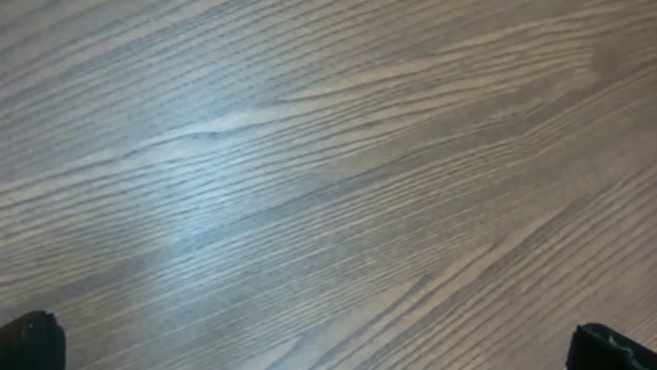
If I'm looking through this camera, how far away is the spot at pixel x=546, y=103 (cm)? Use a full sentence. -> Looking through the camera, the spot at pixel x=546, y=103 is about 47.2 cm away.
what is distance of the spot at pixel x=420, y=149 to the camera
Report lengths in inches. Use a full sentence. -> The camera is separated from the spot at pixel x=420, y=149 by 16.7 in.
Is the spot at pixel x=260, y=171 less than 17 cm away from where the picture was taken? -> no
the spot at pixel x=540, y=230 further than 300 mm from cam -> yes
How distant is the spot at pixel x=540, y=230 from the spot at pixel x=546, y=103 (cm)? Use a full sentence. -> As the crow flies, the spot at pixel x=546, y=103 to the spot at pixel x=540, y=230 is 11.3 cm.
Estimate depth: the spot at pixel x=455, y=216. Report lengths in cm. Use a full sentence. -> From the lens, the spot at pixel x=455, y=216 is about 42.7 cm away.
